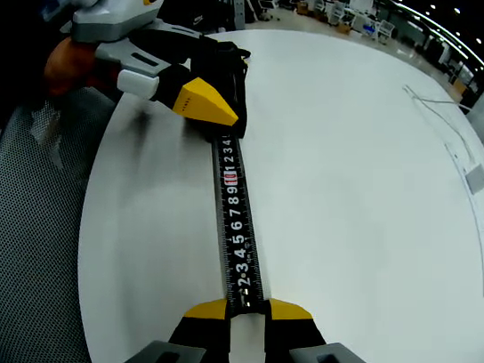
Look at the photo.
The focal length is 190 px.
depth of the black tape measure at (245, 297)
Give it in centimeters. 10.4 centimeters
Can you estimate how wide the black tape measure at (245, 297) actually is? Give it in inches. 0.8 inches
